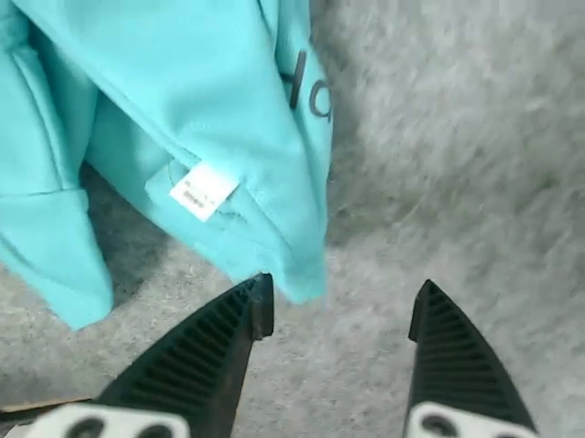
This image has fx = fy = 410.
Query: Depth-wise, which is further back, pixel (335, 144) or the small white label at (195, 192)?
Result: Pixel (335, 144)
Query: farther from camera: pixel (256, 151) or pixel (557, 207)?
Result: Pixel (557, 207)
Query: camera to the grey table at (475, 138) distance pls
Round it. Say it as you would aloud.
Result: Seventeen centimetres
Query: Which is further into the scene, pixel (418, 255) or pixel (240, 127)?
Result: Pixel (418, 255)
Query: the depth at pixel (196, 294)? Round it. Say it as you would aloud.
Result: Twenty centimetres
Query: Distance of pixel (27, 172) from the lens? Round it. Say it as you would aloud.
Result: Fourteen centimetres
